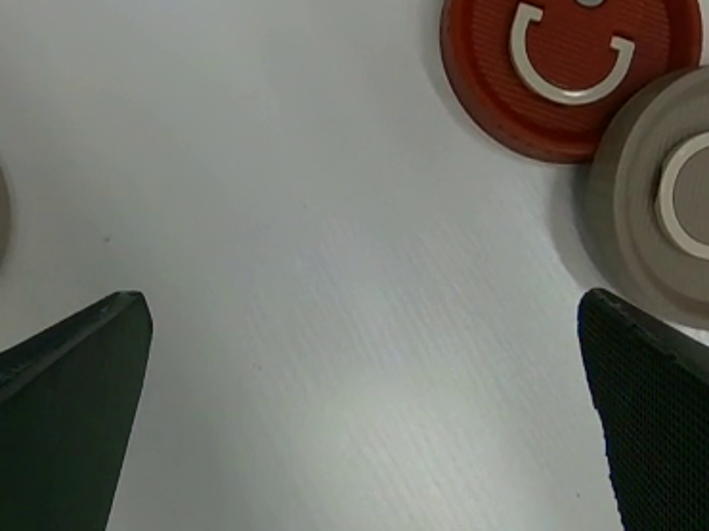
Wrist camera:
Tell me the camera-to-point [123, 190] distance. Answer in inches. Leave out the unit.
12.7
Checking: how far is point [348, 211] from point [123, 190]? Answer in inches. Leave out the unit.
3.9
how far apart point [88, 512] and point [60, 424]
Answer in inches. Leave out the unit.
0.8
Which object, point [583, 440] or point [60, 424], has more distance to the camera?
point [583, 440]
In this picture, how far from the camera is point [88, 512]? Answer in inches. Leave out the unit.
4.8
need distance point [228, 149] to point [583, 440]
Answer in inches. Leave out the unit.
8.0
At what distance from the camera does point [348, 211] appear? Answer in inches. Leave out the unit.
13.0
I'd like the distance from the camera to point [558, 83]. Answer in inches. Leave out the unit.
12.7
